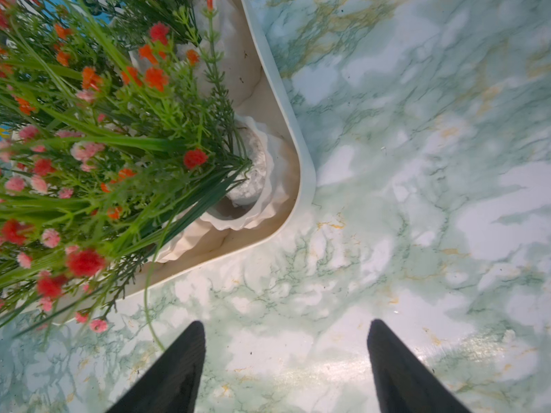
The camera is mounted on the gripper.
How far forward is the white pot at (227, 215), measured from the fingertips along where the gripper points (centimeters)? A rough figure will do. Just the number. 9
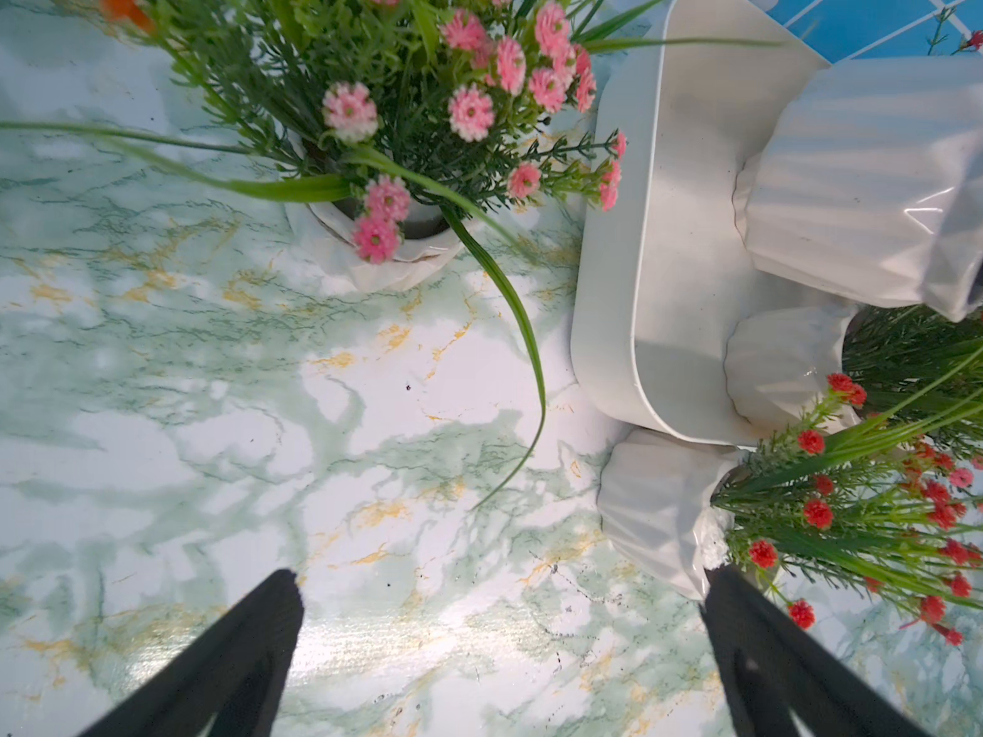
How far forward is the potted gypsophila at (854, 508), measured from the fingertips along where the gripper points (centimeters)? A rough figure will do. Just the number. 8
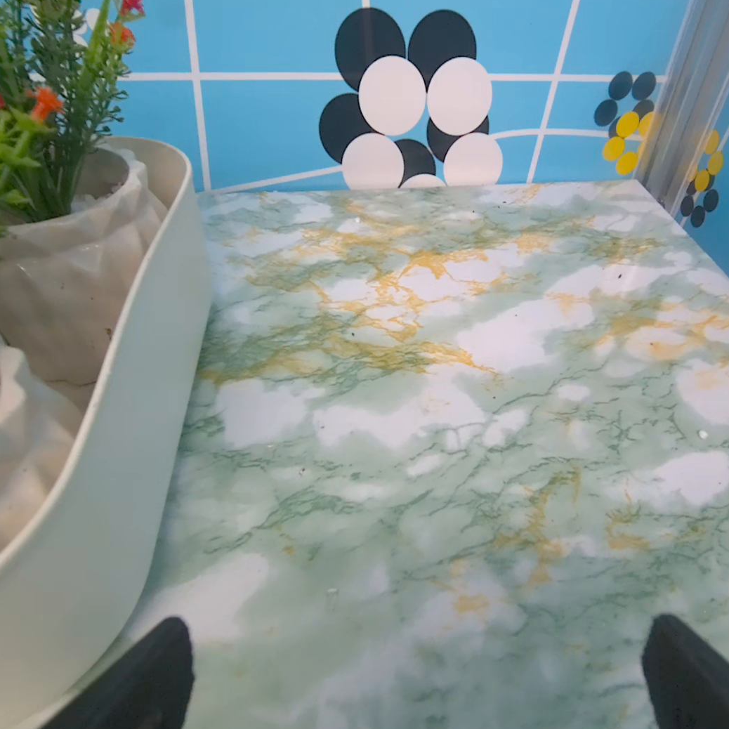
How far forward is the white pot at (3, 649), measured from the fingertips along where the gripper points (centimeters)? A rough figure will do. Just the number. 1
